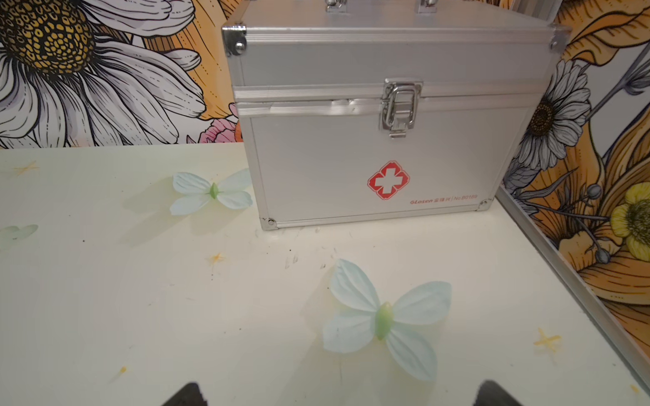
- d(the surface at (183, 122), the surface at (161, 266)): 24 cm.
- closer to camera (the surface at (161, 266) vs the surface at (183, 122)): The surface at (161, 266).
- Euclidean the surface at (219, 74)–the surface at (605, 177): 46 cm.
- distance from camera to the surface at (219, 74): 40 cm.
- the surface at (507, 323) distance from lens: 20 cm.
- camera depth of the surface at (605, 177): 27 cm.
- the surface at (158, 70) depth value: 39 cm.
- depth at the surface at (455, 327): 20 cm.
